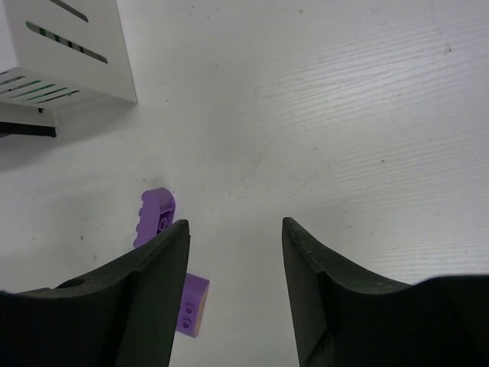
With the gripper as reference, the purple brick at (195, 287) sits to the left.
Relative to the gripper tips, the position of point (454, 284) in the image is lower.
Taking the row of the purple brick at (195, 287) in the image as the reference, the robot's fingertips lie above it.
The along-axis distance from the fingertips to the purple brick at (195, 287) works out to 0.034 m.
